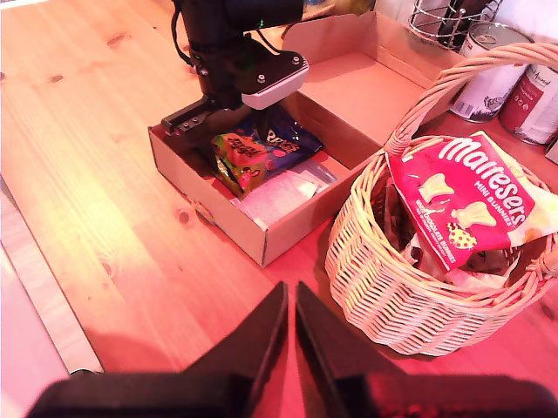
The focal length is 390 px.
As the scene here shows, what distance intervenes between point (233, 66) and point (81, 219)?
0.237m

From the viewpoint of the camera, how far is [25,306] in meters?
0.369

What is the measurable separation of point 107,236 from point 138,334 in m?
0.121

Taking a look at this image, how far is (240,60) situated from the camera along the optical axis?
1.231 feet

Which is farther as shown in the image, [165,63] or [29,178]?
[165,63]

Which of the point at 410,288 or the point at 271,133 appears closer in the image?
the point at 410,288

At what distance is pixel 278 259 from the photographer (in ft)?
1.419

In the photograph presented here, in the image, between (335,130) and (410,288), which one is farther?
(335,130)

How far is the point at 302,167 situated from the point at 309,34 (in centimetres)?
19.3

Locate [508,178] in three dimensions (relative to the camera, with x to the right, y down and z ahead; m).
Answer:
(0.192, -0.028, 0.340)

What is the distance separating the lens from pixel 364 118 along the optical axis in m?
0.517

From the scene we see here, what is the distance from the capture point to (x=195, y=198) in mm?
445

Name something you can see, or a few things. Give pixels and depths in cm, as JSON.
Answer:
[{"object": "red-and-white bag", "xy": [462, 200], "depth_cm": 33.0}, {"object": "wooden counter", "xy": [88, 157], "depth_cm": 49.9}]

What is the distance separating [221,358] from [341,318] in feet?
1.084

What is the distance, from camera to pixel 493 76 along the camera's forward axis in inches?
22.95

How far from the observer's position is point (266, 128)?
19.04 inches

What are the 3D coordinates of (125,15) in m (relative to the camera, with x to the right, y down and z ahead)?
(-0.298, -0.368, 0.742)

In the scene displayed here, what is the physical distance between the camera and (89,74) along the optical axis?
61.0 centimetres
